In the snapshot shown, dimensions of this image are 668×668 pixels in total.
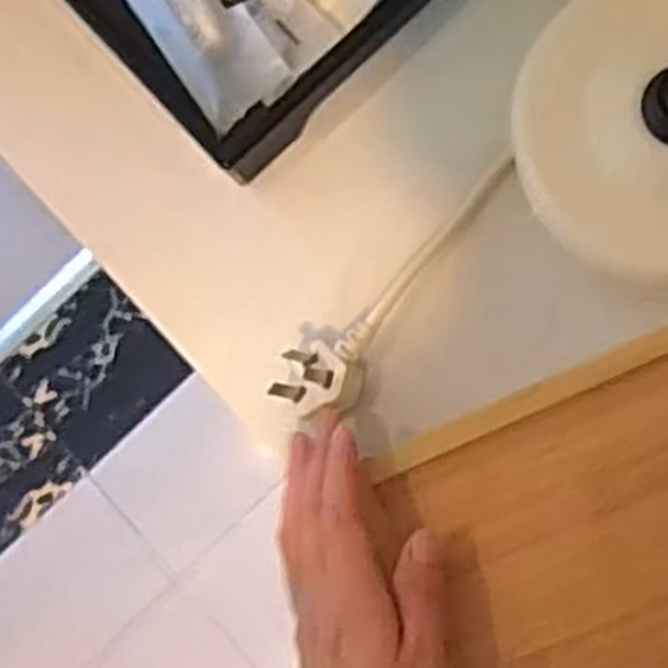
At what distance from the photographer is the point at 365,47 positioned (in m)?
0.470

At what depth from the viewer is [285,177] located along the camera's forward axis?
48.4cm

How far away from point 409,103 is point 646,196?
12.7 centimetres

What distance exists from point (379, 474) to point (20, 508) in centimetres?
109.2

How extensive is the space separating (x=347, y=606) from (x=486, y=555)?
6.7cm

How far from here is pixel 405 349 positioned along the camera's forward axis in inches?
17.94

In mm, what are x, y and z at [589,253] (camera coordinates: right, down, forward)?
(114, -36, 428)

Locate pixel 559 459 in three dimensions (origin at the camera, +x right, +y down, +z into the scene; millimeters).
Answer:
(97, 54, 413)

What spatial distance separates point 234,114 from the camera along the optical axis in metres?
0.472

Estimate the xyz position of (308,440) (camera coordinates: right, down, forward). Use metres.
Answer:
(-0.010, 0.046, 0.435)

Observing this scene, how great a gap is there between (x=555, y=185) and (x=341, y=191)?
0.369ft

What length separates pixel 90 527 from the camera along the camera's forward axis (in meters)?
1.416

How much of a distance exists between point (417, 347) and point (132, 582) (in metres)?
1.096

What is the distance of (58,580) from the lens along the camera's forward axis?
141.6cm

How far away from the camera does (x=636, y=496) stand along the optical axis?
40.2 cm

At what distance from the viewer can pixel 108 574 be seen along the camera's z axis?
4.704 ft

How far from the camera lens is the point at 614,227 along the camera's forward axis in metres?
0.425
